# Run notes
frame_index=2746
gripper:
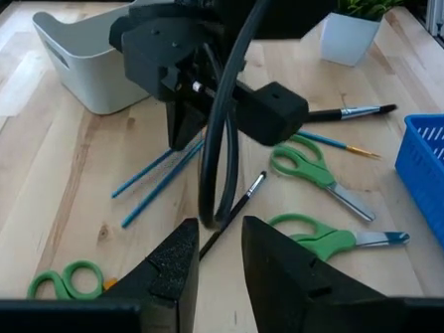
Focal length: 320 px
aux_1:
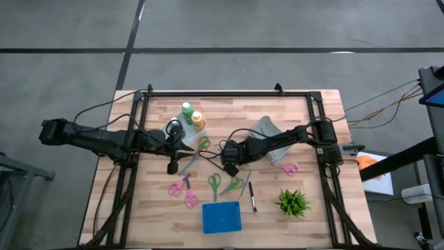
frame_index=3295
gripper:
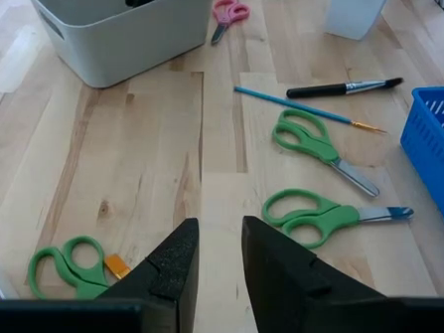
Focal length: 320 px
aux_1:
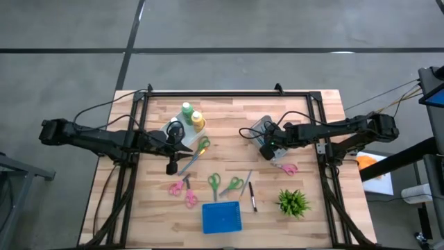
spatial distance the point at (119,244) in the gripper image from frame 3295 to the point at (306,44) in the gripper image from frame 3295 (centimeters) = 35.4
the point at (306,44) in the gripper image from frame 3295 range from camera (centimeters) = 44.4
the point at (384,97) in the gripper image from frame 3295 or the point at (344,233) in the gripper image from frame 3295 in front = point at (344,233) in the gripper image from frame 3295
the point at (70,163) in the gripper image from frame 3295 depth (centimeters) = 29.7
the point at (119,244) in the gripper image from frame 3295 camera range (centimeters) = 25.1
